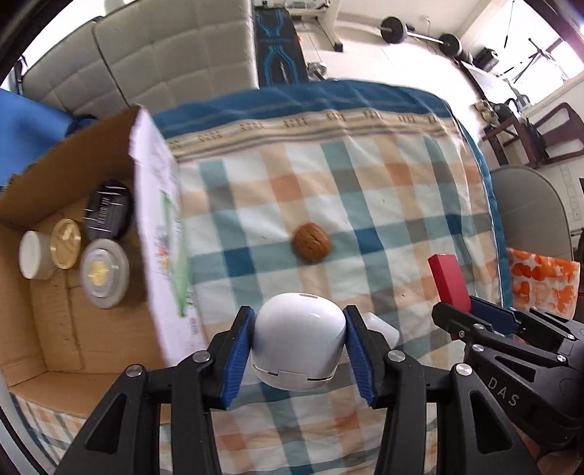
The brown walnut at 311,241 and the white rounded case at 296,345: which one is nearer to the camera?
The white rounded case sits closer.

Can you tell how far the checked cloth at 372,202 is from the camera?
Roughly 26.0 centimeters.

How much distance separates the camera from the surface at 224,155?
Somewhere near 25.1 centimeters.

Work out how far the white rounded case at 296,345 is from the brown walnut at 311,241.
14.7 centimeters

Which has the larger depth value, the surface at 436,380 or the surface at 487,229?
I think the surface at 487,229.

